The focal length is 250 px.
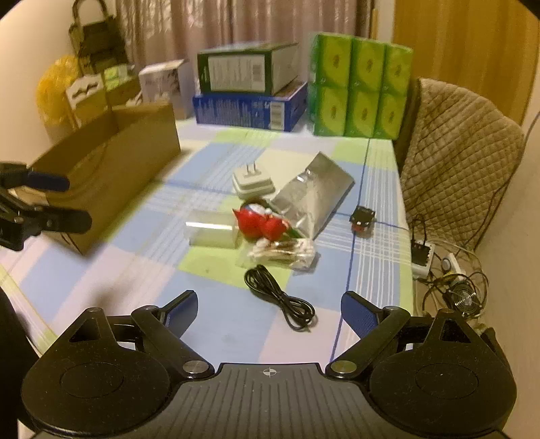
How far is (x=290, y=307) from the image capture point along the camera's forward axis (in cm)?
26.6

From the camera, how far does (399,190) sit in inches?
17.08

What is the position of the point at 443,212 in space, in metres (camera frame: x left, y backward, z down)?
(-0.579, -0.692, -0.070)

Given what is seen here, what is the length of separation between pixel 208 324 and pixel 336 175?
30.4cm

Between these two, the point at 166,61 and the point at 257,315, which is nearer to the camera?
the point at 257,315

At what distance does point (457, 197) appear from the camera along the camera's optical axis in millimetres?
637

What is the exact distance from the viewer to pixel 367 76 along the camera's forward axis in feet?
1.524

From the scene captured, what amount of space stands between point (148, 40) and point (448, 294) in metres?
2.277

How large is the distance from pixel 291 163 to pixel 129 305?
1.279 ft

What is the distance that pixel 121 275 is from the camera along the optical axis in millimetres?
311

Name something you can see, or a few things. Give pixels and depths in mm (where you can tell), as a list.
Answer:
- black cable (281,297)
- cotton swab bag (281,253): 313 mm
- cardboard box (114,162): 358 mm

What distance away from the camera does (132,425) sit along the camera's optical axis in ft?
0.109

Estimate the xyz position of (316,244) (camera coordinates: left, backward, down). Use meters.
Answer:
(-0.066, -0.350, 0.015)

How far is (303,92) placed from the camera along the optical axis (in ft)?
2.096

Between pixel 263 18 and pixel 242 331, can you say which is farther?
pixel 263 18

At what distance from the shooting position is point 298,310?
26.3 centimetres

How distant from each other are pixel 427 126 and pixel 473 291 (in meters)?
0.500

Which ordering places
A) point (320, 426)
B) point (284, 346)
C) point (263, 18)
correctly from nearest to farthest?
1. point (320, 426)
2. point (284, 346)
3. point (263, 18)
